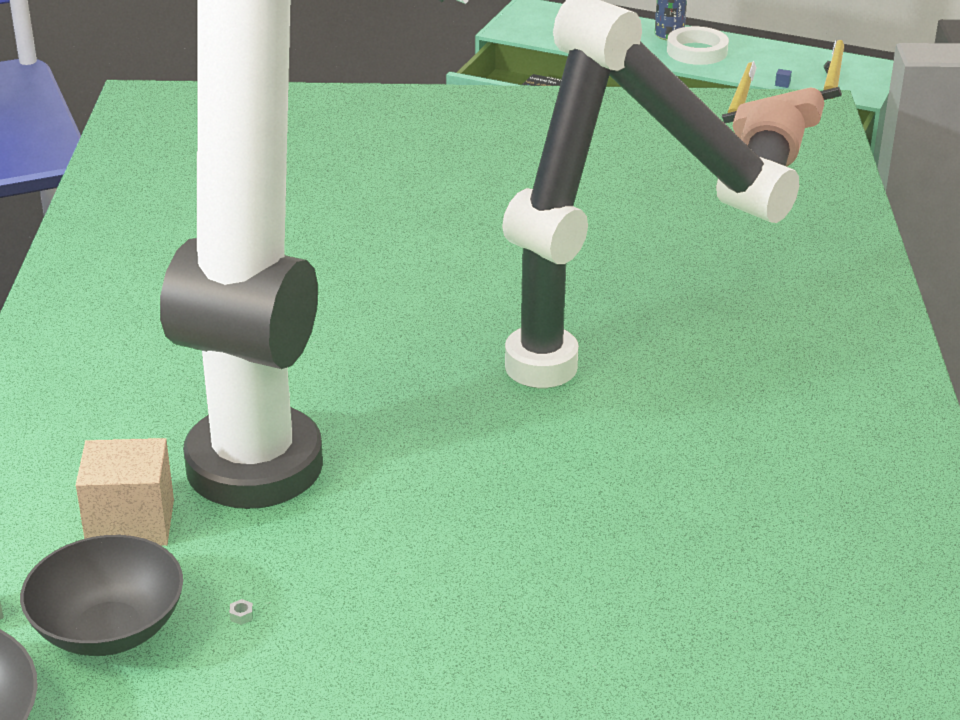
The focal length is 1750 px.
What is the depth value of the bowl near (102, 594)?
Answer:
The bowl near (102, 594) sits about 1.54 m away.
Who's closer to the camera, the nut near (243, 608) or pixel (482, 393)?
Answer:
Pretty sure it's the nut near (243, 608).
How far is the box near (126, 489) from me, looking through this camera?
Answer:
It's roughly 1.56 m from the lens.
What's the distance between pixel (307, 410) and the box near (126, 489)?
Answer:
0.26 m or so.
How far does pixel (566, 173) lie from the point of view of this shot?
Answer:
Pixel (566, 173) sits about 1.70 m away.
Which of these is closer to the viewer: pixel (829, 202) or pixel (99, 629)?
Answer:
Pixel (99, 629), I think.
